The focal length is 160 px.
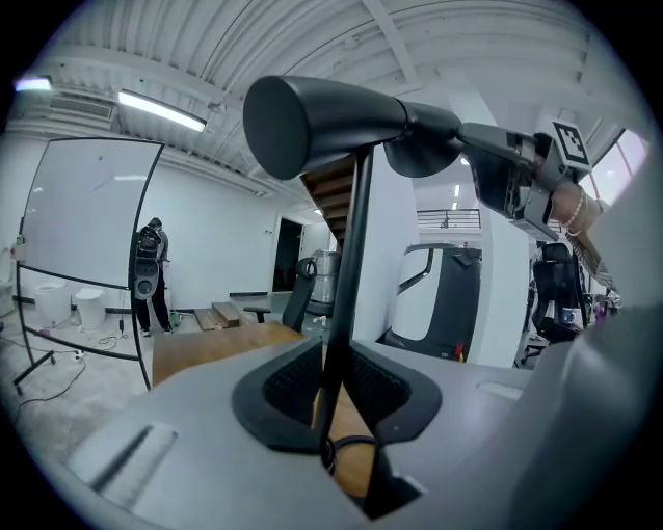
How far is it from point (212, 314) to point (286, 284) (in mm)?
2153

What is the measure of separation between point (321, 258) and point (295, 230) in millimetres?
2227

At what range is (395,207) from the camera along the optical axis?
5.785 feet

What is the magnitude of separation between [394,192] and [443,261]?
1067 millimetres

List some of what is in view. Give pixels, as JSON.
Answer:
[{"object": "thin stem", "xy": [347, 281]}, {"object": "person", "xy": [160, 301]}]

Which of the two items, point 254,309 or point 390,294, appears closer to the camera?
point 254,309

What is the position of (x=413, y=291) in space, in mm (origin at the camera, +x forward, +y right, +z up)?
(1224, 684, -225)

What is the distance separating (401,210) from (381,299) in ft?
4.355

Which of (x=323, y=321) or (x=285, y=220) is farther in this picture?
(x=285, y=220)

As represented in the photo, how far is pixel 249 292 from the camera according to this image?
3.263 meters

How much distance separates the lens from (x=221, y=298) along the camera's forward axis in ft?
9.049

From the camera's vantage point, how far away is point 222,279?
9.090ft

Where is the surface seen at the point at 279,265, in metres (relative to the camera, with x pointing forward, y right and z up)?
(4.022, -1.385, -0.015)

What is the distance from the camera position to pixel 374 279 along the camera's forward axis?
4.394 feet

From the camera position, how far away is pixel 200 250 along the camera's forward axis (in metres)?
2.400

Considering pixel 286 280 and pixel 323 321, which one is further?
pixel 286 280

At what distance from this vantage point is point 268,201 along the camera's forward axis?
11.479 feet

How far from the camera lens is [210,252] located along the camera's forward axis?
2.558 m
